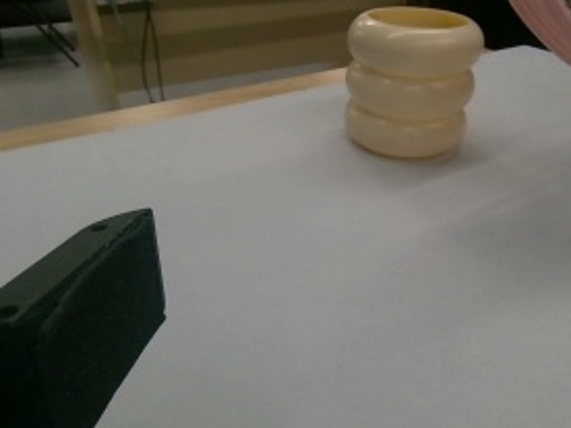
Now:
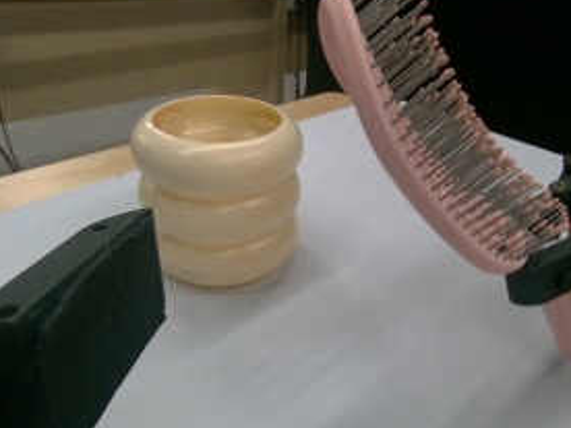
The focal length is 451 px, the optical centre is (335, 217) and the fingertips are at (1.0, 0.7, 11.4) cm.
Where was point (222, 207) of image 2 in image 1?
[414, 86]
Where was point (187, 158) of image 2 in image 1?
[394, 40]
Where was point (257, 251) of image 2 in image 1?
[433, 130]
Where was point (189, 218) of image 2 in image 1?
[387, 94]
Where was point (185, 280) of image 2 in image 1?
[375, 150]
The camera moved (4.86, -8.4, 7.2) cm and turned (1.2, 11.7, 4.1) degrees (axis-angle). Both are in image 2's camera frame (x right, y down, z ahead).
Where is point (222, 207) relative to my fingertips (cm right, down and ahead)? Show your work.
Match in image 1: (414, 86)
Lens distortion: small
Corrected for the turn = (414, 86) rotated by (-1.2, -11.7, -4.1) degrees = (312, 96)
Disparity in y = 96 - 207 = -111 px
Pixels from centre = 96 - 217 = -121 px
Depth = (focal length × move down - pixels from centre × move ahead) / disparity = (451 × (-8.4) - (-121) × 7.2) / (-111) = (-3788.4 - (-871.2)) / (-111) = -2917.2 / (-111) = 26.3 cm
Right of the camera = (x - centre x) × depth / focal length = (222 - 335) × 26.3 / 451 = -6.6 cm
Down from the camera = (y - centre y) × depth / focal length = (207 - 217) × 26.3 / 451 = -0.6 cm
From the fingertips = (right, down, depth) - fingertips = (-6.6, -0.6, 26.3) - (1.0, 0.7, 11.4) = (-7.6, -1.3, 14.9) cm
Between the fingers? no
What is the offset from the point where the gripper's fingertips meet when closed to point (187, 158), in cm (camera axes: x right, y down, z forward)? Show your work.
Match in image 1: (394, 40)
Lens distortion: small
Corrected for the turn = (394, 40) rotated by (-1.2, -11.7, -4.1) degrees = (289, 51)
Disparity in y = 51 - 158 = -107 px
Pixels from centre = 51 - 217 = -166 px
Depth = (focal length × move down - pixels from centre × move ahead) / disparity = (451 × (-8.4) - (-166) × 7.2) / (-107) = (-3788.4 - (-1195.2)) / (-107) = -2593.2 / (-107) = 24.2 cm
Right of the camera = (x - centre x) × depth / focal length = (187 - 335) × 24.2 / 451 = -7.9 cm
Down from the camera = (y - centre y) × depth / focal length = (158 - 217) × 24.2 / 451 = -3.2 cm
From the fingertips = (right, down, depth) - fingertips = (-7.9, -3.2, 24.2) - (1.0, 0.7, 11.4) = (-8.9, -3.9, 12.8) cm
Between the fingers? no
